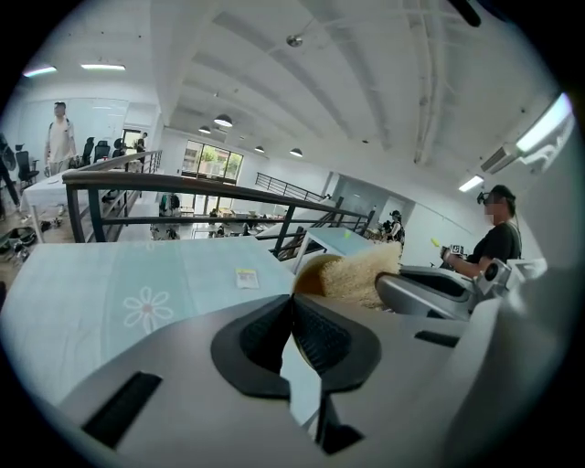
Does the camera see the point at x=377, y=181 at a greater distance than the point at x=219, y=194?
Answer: Yep.
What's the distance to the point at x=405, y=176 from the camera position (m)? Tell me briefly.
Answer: 3.81 meters.
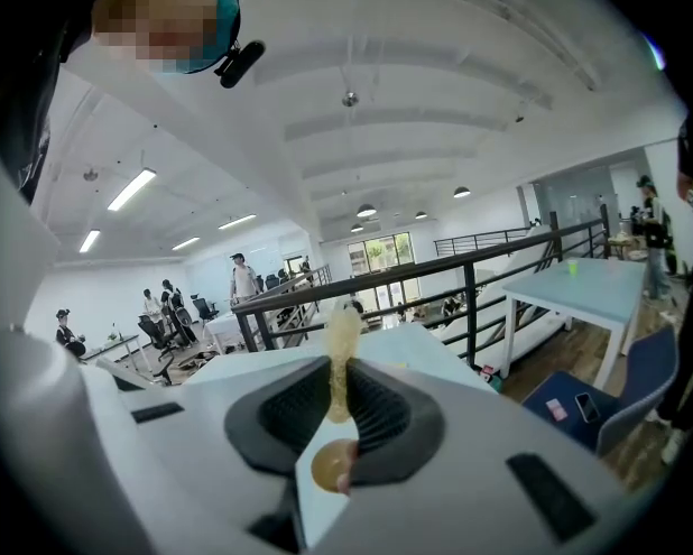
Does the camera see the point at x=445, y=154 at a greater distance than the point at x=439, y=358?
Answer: Yep.
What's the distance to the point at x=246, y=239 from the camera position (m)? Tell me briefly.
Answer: 4.82 meters.
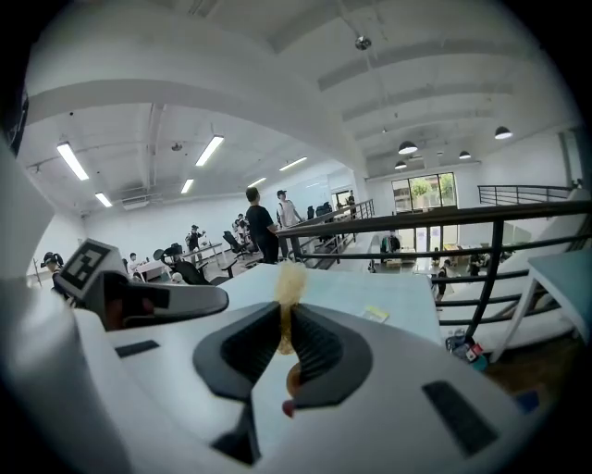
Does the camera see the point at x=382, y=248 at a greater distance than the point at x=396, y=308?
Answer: Yep.
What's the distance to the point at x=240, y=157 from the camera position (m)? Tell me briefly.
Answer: 4.22 meters.
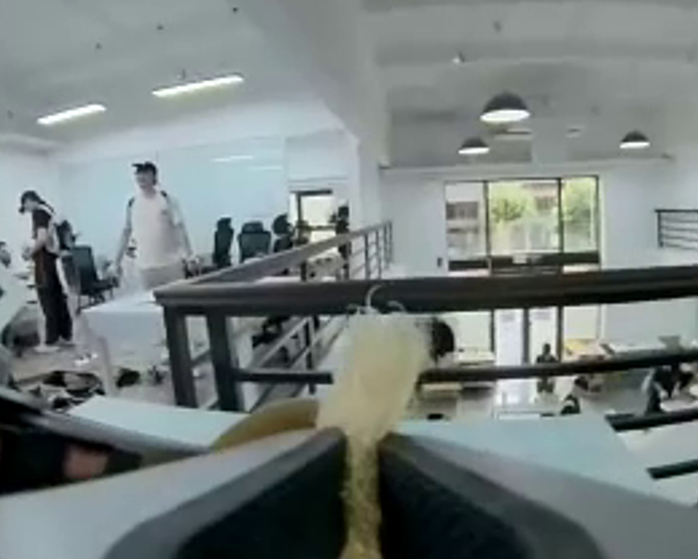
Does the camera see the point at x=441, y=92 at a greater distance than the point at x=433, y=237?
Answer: Nope.
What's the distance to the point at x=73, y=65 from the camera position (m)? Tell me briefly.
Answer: 4.24 meters.
